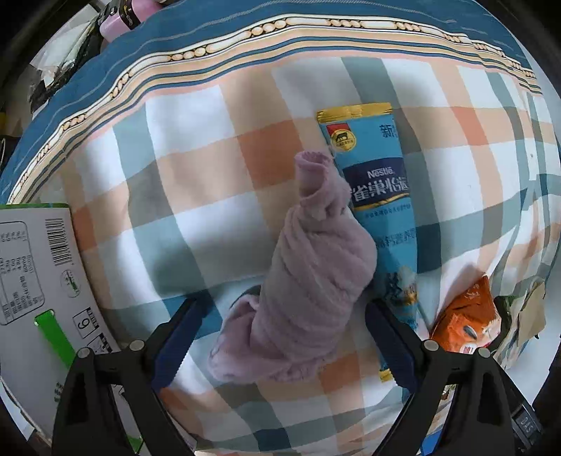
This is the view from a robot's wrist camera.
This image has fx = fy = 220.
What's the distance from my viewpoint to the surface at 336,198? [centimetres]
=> Around 7.3 cm
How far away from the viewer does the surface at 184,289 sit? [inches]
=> Around 3.7 in
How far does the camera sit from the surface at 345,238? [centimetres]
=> Around 7.5 cm
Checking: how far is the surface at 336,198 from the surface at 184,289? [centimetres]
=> Around 8.0 cm
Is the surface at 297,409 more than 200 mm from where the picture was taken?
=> No
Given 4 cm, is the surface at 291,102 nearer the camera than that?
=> No
